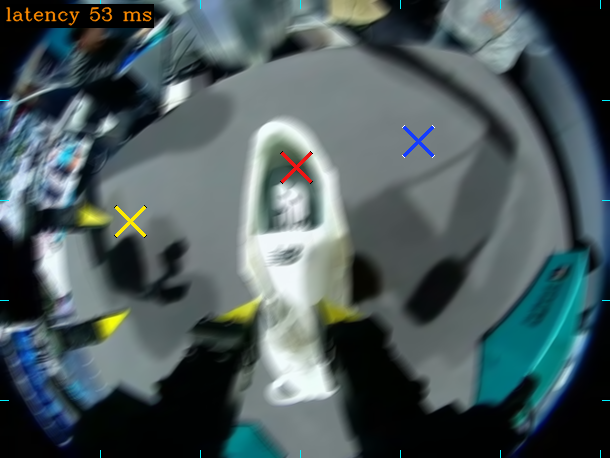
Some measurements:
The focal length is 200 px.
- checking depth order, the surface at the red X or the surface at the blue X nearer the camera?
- the surface at the red X
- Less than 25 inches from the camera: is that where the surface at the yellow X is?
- yep
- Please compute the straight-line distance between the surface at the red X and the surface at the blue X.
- 7.9 inches
